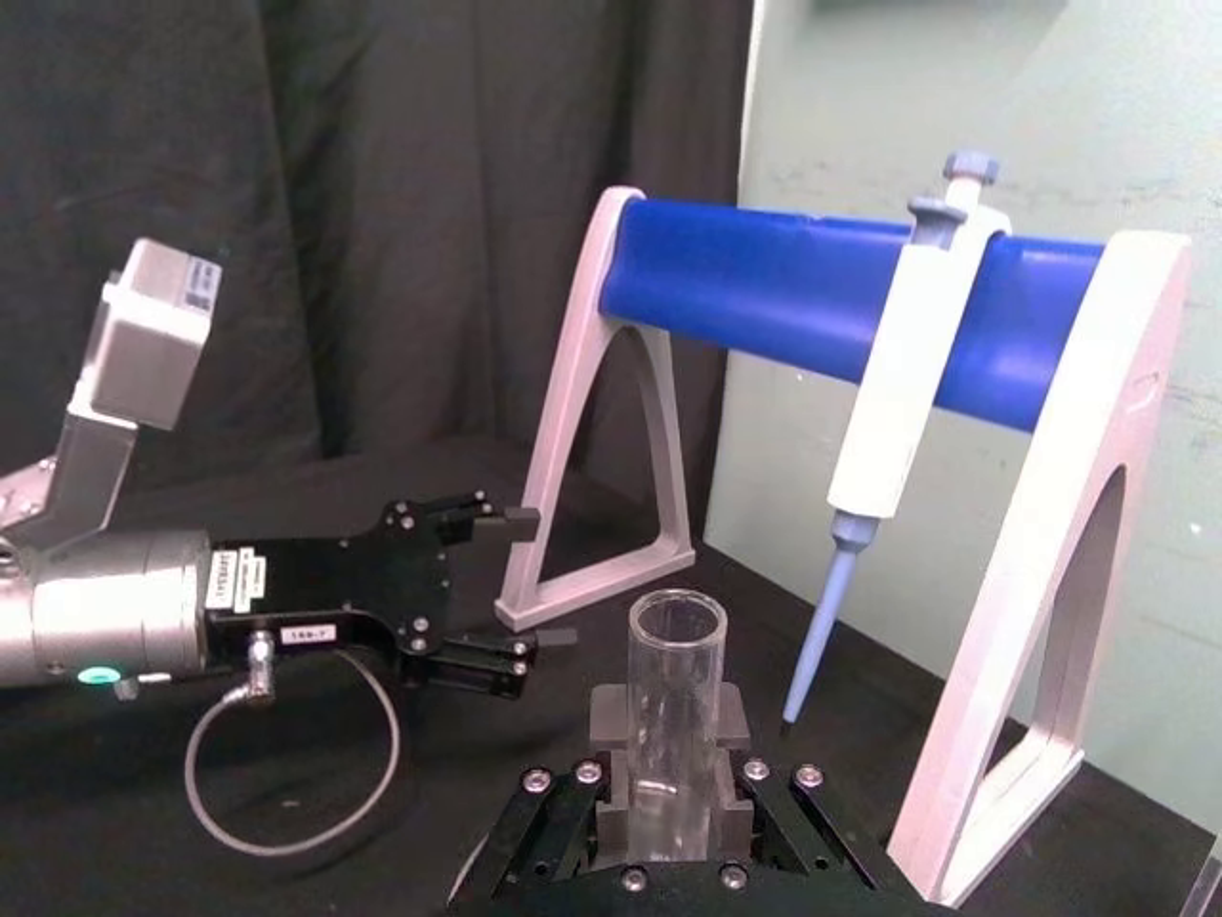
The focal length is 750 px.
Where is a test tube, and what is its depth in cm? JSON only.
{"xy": [676, 625], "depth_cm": 14.1}
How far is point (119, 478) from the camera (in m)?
0.243
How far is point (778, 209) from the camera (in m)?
0.863
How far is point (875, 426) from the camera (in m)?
0.285
